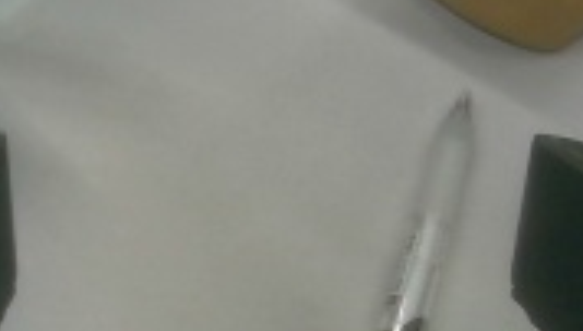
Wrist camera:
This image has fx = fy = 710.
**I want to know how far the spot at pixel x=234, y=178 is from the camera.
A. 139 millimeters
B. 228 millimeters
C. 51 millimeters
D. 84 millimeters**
B

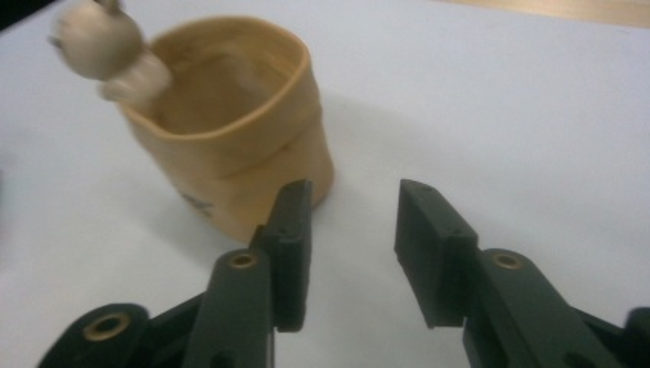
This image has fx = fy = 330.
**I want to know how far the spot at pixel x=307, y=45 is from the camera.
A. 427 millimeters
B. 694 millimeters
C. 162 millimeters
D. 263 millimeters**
D

